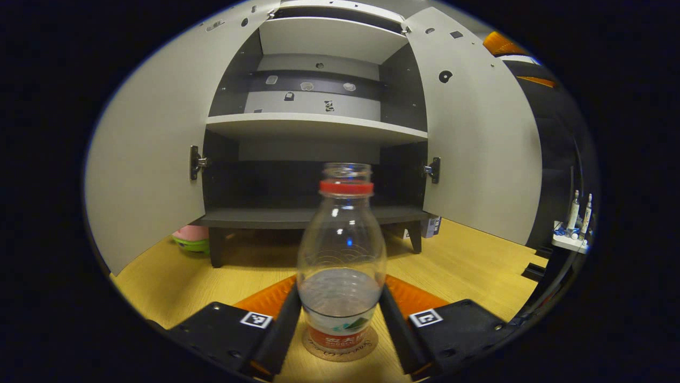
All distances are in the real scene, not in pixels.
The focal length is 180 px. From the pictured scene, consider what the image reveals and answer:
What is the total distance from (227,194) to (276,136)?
217 mm

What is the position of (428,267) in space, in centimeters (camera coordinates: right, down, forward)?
(20.7, 20.1, 32.8)

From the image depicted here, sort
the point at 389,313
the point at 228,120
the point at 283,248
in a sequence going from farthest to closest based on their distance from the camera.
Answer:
the point at 283,248 → the point at 228,120 → the point at 389,313

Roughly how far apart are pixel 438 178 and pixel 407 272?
23.7cm

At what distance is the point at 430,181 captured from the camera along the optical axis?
0.342m

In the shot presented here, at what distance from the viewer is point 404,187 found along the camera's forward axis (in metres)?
0.439

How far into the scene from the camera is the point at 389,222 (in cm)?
31.1

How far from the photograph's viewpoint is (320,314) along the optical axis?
0.090 m

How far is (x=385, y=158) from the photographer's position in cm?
53.6

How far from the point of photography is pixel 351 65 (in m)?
0.507

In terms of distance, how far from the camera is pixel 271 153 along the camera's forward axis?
0.486 m

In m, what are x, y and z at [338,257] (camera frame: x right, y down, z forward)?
(-0.001, 0.042, 0.089)

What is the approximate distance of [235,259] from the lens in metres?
0.308

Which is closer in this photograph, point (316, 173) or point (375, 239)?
point (375, 239)

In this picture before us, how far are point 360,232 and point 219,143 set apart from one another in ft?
1.257

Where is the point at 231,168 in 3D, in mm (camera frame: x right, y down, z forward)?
(-301, -74, 405)

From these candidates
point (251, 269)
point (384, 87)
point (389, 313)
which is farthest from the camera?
point (384, 87)

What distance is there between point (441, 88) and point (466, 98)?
0.081 m

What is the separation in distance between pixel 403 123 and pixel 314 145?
0.938 ft

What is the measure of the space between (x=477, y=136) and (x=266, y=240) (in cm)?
54.9

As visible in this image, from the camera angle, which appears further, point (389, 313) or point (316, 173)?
point (316, 173)

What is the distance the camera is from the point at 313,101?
514 mm

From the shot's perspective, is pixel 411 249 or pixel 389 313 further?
pixel 411 249
